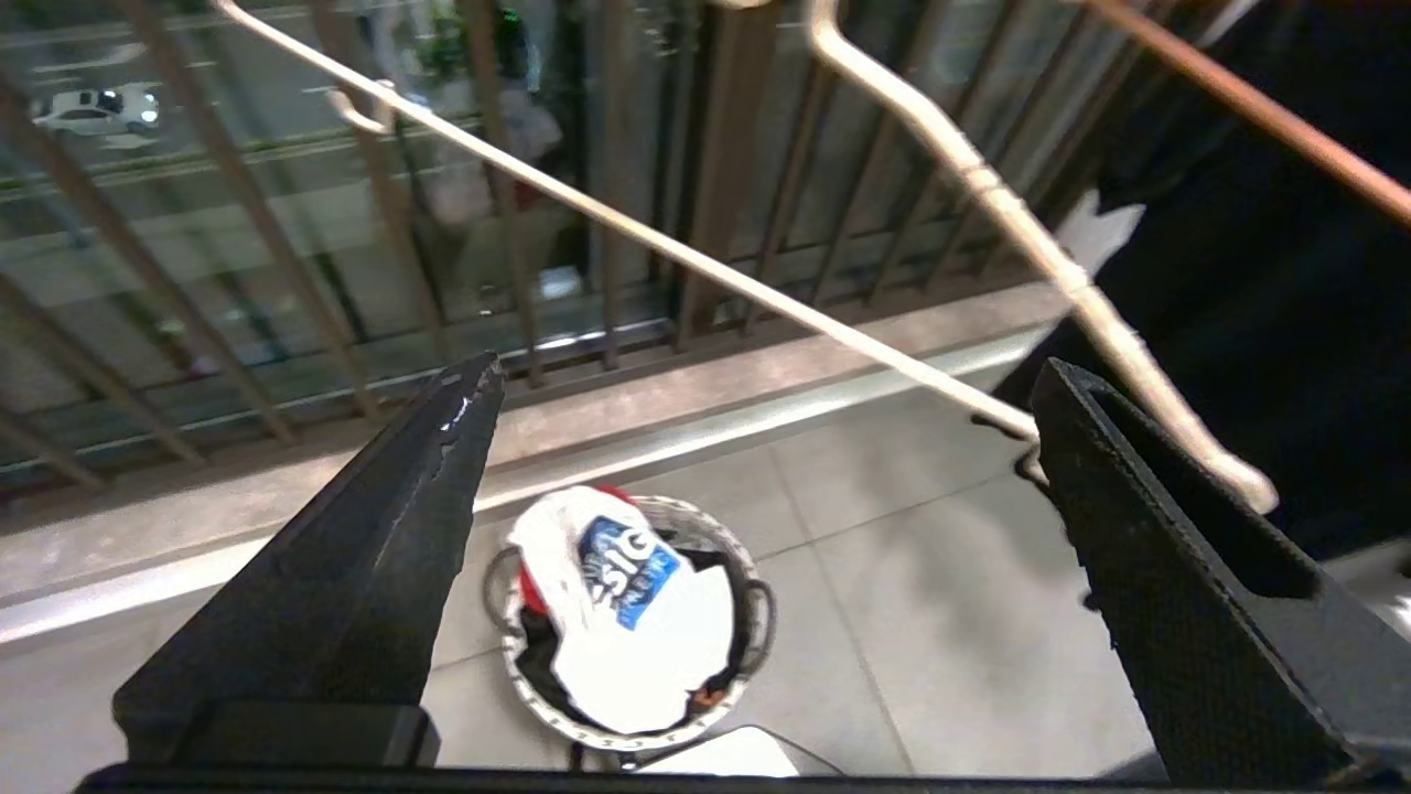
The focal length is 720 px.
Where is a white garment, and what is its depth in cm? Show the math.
Location: (639, 610)
Edges: (594, 489), (673, 723)
Span in the image = √((673 - 594)² + (723 - 489)²) = 247 px
Real span ≈ 34.5 cm
Depth = focal length × real span / span in the image = 720 × 34.5 / 247 = 100.6 cm
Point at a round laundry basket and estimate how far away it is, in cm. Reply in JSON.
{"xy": [678, 519], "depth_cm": 118.8}
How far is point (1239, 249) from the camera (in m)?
0.656
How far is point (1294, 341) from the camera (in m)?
0.632
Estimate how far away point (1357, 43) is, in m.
0.556
